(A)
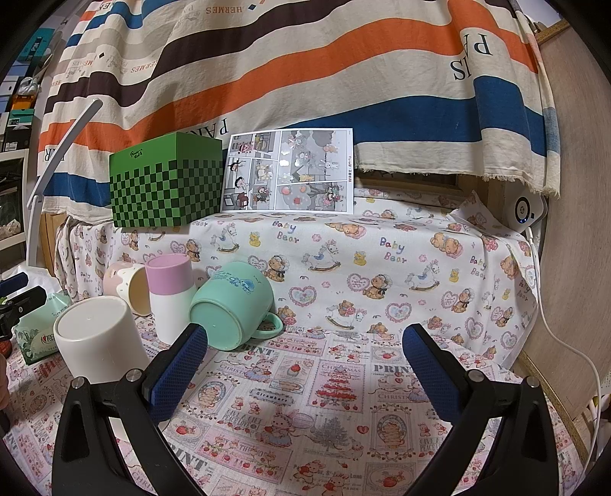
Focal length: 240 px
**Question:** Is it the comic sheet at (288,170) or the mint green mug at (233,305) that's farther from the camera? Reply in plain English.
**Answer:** Of the comic sheet at (288,170) and the mint green mug at (233,305), the one sitting further away is the comic sheet.

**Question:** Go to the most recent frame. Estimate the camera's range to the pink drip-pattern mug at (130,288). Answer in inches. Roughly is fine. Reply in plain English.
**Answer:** The photo places the pink drip-pattern mug at (130,288) at a depth of 11 in.

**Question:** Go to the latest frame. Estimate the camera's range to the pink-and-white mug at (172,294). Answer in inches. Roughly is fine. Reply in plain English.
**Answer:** The photo places the pink-and-white mug at (172,294) at a depth of 10 in.

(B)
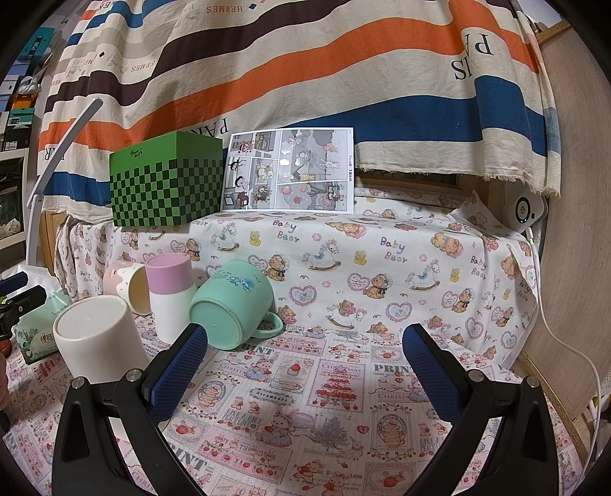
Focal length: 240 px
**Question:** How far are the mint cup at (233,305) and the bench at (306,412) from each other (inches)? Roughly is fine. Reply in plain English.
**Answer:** distance from the mint cup at (233,305) to the bench at (306,412) is roughly 5 in

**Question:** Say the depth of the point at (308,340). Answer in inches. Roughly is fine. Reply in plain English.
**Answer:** From the viewpoint of this photo, the point at (308,340) is 12 in away.

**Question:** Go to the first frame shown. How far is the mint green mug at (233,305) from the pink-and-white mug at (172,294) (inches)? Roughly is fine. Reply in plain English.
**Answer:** Measured in 3D, the distance from the mint green mug at (233,305) to the pink-and-white mug at (172,294) is 3 in.

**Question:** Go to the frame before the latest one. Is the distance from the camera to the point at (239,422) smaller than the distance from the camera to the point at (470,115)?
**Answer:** yes

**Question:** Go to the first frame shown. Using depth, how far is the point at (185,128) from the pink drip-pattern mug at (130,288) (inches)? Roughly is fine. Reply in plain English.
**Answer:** Between the point at (185,128) and the pink drip-pattern mug at (130,288), the distance is 12 in.

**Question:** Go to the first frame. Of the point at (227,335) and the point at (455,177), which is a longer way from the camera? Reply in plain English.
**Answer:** Out of the point at (227,335) and the point at (455,177), the one further from the camera is the point at (455,177).

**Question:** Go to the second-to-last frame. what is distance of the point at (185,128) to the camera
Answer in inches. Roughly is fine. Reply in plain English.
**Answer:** From the lens, the point at (185,128) is about 14 in away.

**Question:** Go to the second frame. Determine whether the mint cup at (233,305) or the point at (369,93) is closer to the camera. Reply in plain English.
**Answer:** Between the mint cup at (233,305) and the point at (369,93), the one closer to the camera is the mint cup at (233,305).

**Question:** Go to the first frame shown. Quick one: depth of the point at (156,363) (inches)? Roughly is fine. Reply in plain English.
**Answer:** The photo places the point at (156,363) at a depth of 3 in.

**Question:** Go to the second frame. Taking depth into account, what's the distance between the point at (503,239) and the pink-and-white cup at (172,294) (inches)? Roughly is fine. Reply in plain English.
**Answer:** The 3D distance between the point at (503,239) and the pink-and-white cup at (172,294) comes to 17 in.

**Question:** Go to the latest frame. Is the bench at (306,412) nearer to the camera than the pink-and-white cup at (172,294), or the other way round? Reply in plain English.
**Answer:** Depth-wise, of the pink-and-white cup at (172,294) and the bench at (306,412), the nearer is the bench.

